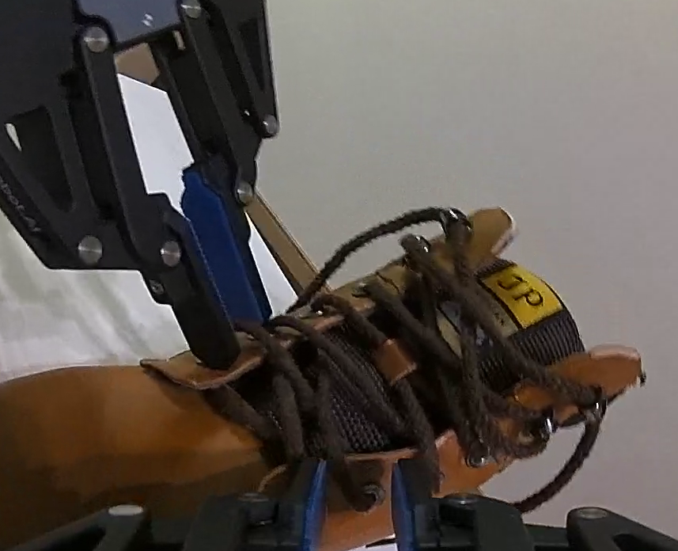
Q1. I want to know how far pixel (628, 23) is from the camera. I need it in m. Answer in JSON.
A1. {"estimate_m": 1.54}

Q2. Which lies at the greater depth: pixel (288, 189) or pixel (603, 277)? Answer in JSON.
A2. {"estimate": "pixel (288, 189)"}

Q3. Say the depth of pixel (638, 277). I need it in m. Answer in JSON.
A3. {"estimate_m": 1.61}

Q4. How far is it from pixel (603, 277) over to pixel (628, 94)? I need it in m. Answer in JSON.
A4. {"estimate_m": 0.57}

